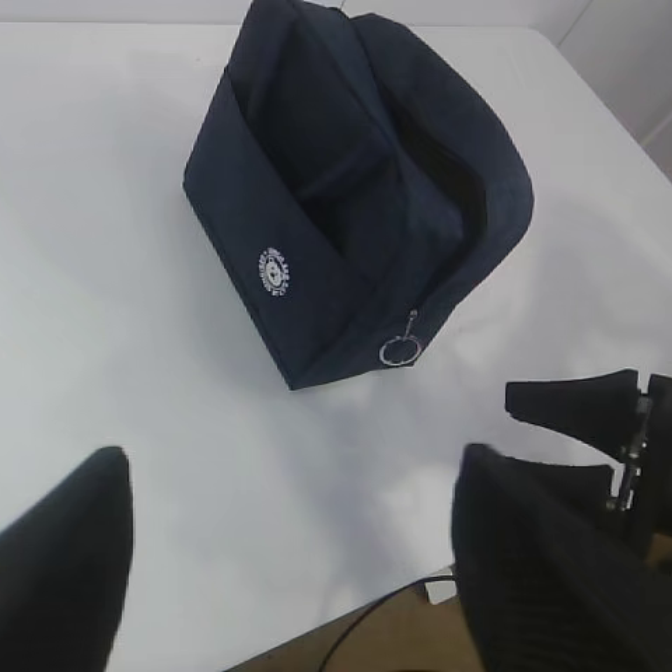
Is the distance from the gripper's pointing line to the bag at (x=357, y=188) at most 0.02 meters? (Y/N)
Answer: N.
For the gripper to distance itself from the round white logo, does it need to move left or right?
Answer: right
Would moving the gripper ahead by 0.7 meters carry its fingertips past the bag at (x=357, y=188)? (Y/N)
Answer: Y.
